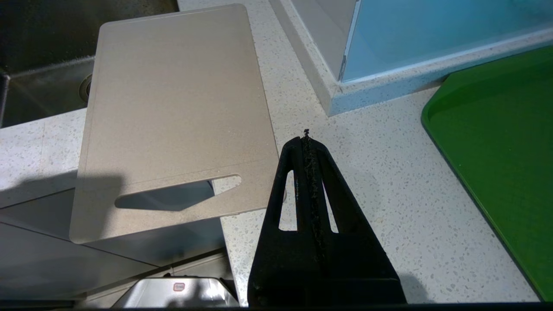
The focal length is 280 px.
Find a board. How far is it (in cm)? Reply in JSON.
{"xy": [173, 116], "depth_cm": 38.6}
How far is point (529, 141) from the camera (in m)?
0.352
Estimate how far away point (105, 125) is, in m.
0.382
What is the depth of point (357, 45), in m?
0.302
